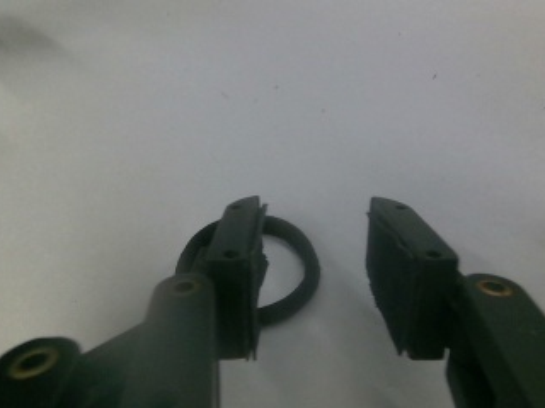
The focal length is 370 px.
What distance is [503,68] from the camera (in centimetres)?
18.3

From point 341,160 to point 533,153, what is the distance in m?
0.078

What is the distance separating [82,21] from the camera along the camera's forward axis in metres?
0.283

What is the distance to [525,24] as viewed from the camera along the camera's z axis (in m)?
0.206

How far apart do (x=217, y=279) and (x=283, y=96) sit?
0.465 ft

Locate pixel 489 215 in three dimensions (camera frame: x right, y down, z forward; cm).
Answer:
(8.0, 0.4, 13.3)

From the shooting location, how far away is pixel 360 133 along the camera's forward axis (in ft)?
0.552

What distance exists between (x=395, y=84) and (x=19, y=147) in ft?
0.650

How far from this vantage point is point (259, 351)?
11.5 cm

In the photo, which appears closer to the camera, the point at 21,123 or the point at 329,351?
the point at 329,351

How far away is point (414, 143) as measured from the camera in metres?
0.160

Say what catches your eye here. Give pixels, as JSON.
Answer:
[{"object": "ring", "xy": [297, 281]}]

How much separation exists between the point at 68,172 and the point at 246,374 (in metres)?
0.130

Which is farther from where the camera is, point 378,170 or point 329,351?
point 378,170

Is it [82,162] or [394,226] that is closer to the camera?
[394,226]

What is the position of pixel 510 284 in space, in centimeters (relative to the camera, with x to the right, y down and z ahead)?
(4.4, 1.5, 6.7)

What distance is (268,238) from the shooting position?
5.49 inches

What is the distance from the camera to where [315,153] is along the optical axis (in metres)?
0.164
